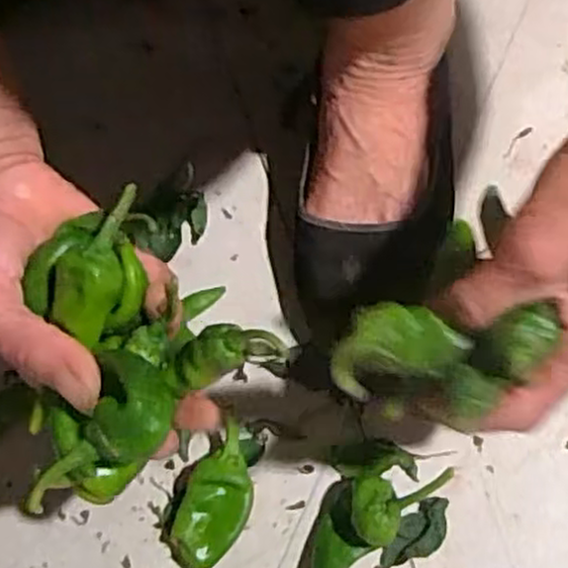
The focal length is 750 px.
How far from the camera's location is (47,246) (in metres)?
0.327

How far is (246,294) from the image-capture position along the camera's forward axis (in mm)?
445

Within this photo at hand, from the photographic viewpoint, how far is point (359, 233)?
1.384 ft

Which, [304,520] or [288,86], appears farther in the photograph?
[288,86]

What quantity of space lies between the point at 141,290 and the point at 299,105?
224 mm

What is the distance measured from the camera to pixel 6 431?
41.7cm

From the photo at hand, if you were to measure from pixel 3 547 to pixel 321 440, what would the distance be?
17.3cm

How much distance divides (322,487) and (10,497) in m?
0.165

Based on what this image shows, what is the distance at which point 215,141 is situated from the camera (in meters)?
0.492

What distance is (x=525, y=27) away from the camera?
524 millimetres

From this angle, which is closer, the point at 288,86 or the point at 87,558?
the point at 87,558

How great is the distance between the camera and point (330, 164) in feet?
1.364

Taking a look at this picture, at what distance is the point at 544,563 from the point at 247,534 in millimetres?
157

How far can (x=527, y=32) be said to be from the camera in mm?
521

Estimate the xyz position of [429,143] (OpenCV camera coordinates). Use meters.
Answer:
(0.085, -0.080, 0.432)

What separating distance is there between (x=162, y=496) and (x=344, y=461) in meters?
0.099

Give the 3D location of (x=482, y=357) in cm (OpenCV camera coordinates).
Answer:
(8.1, 3.0, 29.5)

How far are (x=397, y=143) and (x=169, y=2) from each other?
217mm

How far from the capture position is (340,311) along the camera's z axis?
1.374 ft

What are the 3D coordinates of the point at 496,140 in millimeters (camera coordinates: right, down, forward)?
(138, -92, 479)
